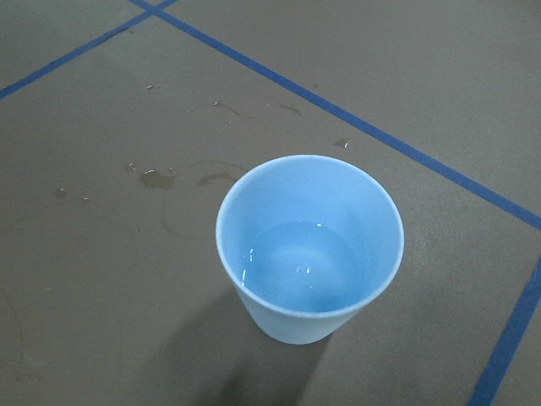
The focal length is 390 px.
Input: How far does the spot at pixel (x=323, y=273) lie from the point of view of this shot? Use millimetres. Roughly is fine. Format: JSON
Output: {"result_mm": 225}
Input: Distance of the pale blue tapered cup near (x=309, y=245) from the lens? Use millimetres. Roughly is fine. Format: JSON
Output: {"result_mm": 226}
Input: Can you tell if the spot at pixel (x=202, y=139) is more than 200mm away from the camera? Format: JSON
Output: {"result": true}
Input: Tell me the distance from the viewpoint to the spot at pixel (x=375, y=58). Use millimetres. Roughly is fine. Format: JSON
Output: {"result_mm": 352}
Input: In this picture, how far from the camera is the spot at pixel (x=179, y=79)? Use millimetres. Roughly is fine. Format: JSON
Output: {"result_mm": 335}
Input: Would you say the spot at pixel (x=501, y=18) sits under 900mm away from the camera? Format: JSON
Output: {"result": true}
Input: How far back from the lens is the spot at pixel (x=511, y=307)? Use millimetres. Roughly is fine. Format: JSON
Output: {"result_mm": 229}
